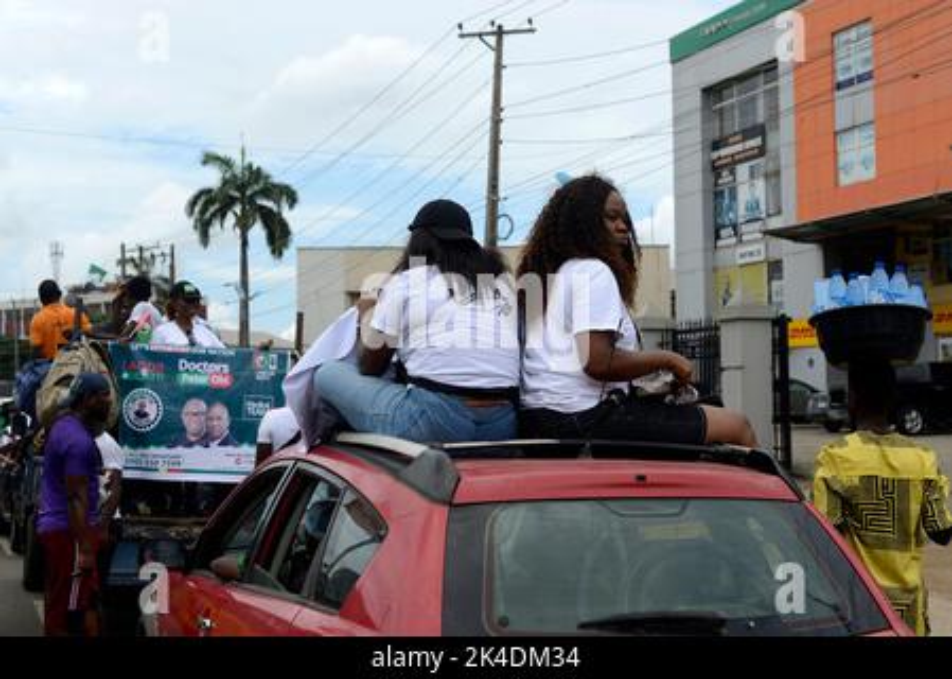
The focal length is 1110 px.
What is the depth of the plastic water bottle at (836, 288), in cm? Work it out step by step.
Endpoints: (836, 273), (839, 307)
Actual size: about 13.3 cm
Size in the image = sqrt((839 - 836)^2 + (307 - 273)^2) = 34 px
Distance from the camera = focal length * actual size / size in the image = 1110 * 13.3 / 34 = 434.2 cm
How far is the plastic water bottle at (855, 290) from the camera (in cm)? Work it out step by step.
Endpoints: (856, 274), (856, 305)
Actual size: about 12.1 cm
Size in the image = 305 - 274 = 31 px
Distance from the camera = focal length * actual size / size in the image = 1110 * 12.1 / 31 = 433.3 cm
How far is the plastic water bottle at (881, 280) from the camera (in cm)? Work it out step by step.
Endpoints: (880, 262), (879, 303)
Actual size: about 15.7 cm
Size in the image = sqrt((880 - 879)^2 + (303 - 262)^2) = 41 px
Distance from the camera = focal length * actual size / size in the image = 1110 * 15.7 / 41 = 425.0 cm
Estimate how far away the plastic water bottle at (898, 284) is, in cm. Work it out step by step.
Endpoints: (897, 265), (902, 302)
Actual size: about 13.9 cm
Size in the image = sqrt((902 - 897)^2 + (302 - 265)^2) = 37 px
Distance from the camera = focal length * actual size / size in the image = 1110 * 13.9 / 37 = 417.0 cm
